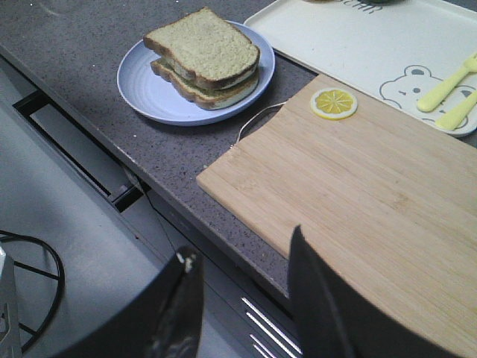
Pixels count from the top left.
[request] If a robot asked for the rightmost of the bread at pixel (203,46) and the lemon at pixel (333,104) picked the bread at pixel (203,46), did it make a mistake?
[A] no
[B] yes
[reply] B
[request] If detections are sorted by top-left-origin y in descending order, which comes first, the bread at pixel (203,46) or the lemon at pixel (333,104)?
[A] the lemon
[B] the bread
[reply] A
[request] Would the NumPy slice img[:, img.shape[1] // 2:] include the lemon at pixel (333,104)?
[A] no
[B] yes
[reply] B
